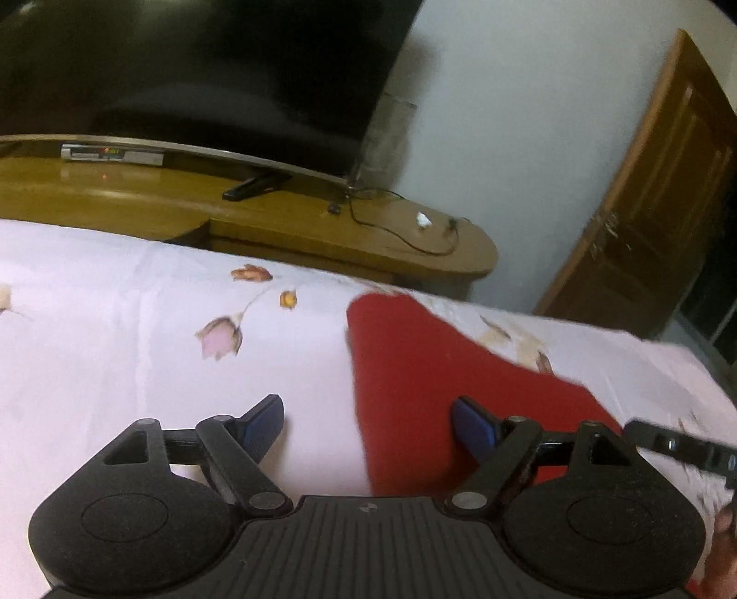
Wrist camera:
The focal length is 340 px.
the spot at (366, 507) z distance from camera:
6 centimetres
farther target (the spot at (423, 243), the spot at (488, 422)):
the spot at (423, 243)
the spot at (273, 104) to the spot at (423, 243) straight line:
42 centimetres
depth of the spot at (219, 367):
18 centimetres
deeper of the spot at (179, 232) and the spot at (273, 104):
the spot at (273, 104)
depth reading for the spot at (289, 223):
56 centimetres
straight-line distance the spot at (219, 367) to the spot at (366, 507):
14 centimetres
